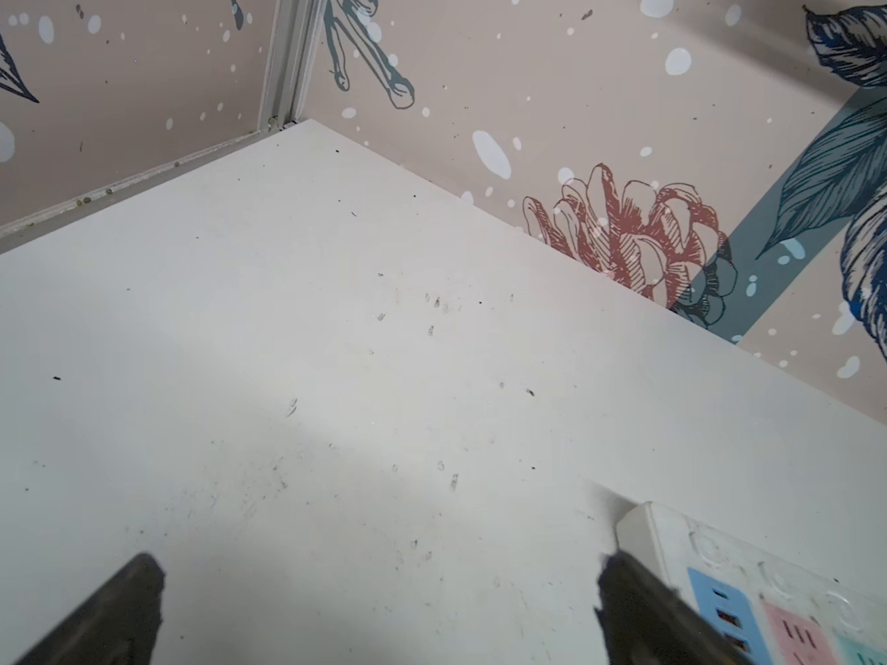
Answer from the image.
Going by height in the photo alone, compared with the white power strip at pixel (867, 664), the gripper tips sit higher.
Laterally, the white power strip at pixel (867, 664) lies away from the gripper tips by 24.4 cm to the right.
